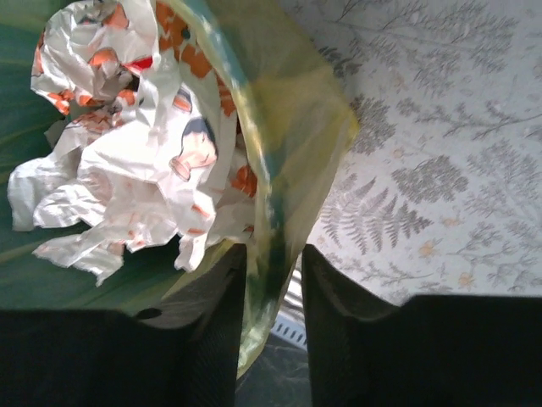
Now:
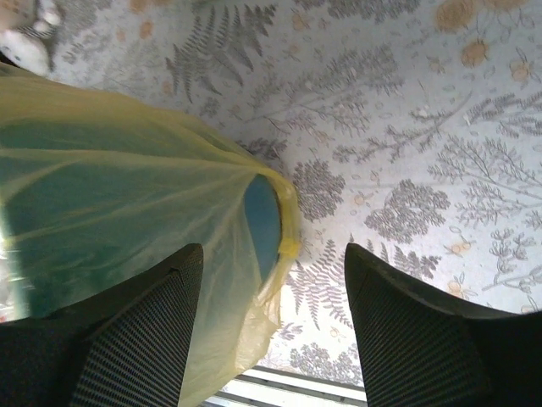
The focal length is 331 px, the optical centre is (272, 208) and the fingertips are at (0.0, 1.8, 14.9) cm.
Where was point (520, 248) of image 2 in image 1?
[490, 239]
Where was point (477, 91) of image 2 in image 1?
out of view
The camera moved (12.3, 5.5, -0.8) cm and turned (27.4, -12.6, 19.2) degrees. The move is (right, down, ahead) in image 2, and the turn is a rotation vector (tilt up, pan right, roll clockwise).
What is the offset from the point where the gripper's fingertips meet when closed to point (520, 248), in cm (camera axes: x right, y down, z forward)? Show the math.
Same point in image 1: (490, 239)
Lens distortion: small
Without the rotation = (490, 239) rotated by (-27.4, 12.6, -19.2) degrees = (684, 320)
Disparity in x = 684 - 520 = 164 px
Pixels from centre = 684 - 272 = 412 px
Depth = (focal length * move right - pixels from centre * move ahead) / disparity = (331 * 12.3 - 412 * (-0.8)) / 164 = (4071.3 - (-329.6)) / 164 = 4400.9 / 164 = 26.8 cm
Right of the camera ~ 20.5 cm
Down from the camera ~ 3.3 cm
Offset = (right, down, depth) - fingertips = (20.5, 3.3, 26.8) - (0.0, 1.8, 14.9) = (20.5, 1.5, 11.9) cm
Between the fingers? no
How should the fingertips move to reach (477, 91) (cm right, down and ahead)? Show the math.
Same point in image 1: out of view, so can't triangulate
Estimated depth ~ 27.3 cm
Right of the camera ~ 17.2 cm
Down from the camera ~ -9.8 cm
Offset = (right, down, depth) - fingertips = (17.2, -9.8, 27.3) - (0.0, 1.8, 14.9) = (17.2, -11.6, 12.4) cm
Between the fingers? no
